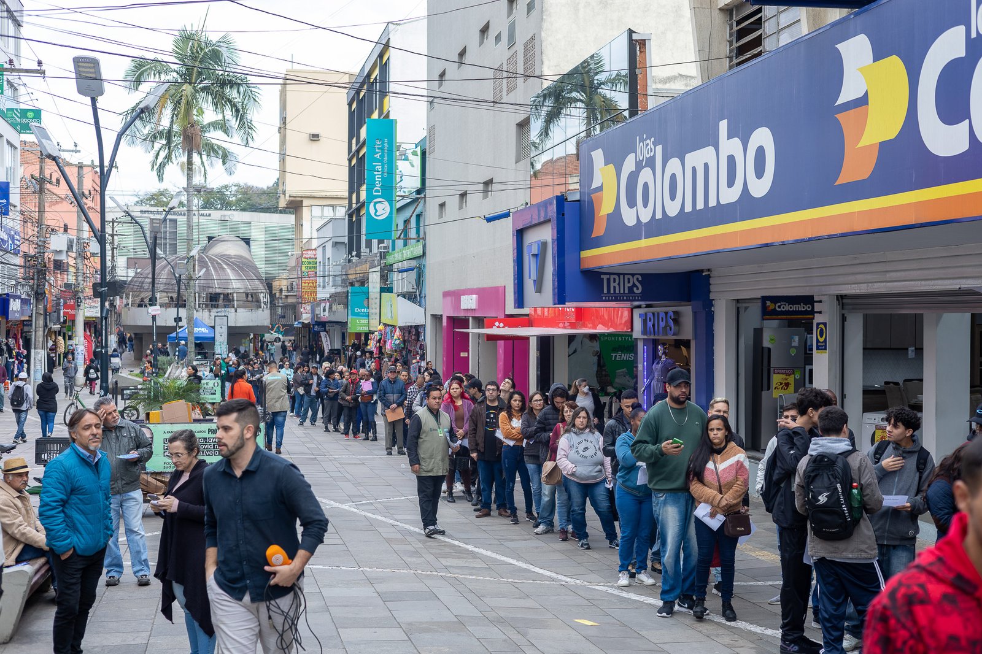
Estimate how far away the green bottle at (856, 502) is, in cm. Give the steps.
Opposite edges: (852, 482), (857, 523)
Physical span ≈ 26.5 cm
Apparent span = √((857 - 852)² + (523 - 482)²) = 41 px
Focal length ≈ 1030 px
Distance from the camera = focal length × physical span / apparent span = 1030 × 26.5 / 41 = 665.7 cm
